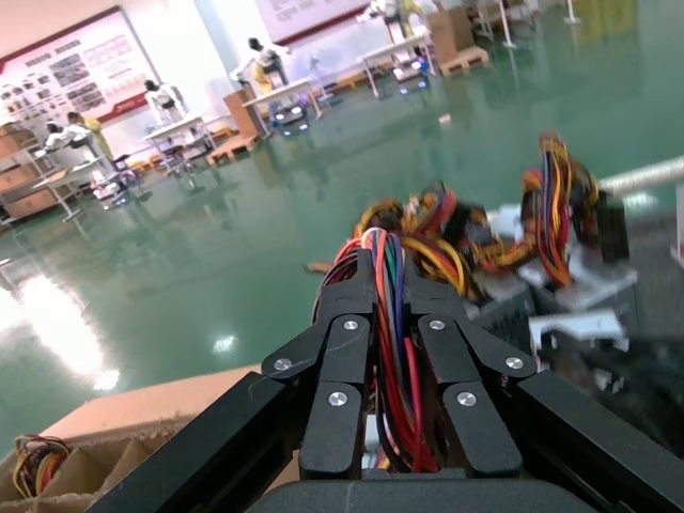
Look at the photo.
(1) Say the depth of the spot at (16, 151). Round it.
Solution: 303in
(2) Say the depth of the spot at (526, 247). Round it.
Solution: 17in
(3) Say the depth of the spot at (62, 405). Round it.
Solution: 104in
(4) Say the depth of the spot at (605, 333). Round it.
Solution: 12in
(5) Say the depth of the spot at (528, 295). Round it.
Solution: 17in
